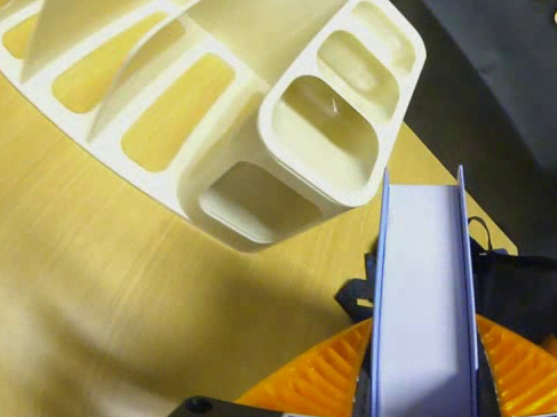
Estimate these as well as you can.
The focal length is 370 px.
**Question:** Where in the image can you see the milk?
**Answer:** I can't tell, because I don't see any milk.

**Question:** If I drew a straight line from pixel (x=432, y=385) to the book at (x=423, y=329), how long would it be? Tell me briefly.
**Answer:** 2.4 cm or so.

